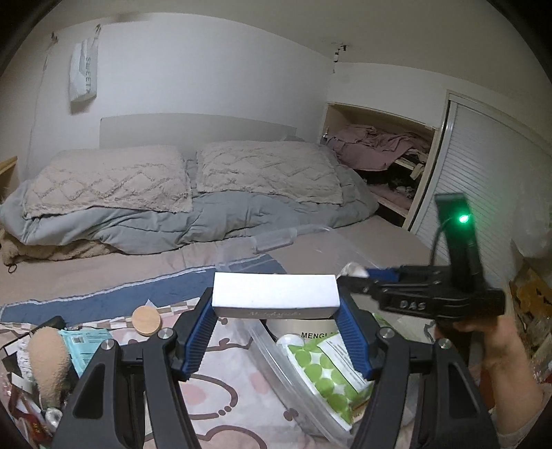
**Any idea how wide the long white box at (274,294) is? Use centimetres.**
approx. 2cm

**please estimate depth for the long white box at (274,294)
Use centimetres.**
approx. 10cm

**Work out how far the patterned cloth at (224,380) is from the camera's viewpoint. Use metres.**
approx. 0.32m

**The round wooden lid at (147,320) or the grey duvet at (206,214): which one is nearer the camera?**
the round wooden lid

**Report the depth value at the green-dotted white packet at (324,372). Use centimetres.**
approx. 20cm

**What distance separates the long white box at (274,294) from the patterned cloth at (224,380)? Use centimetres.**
approx. 33cm

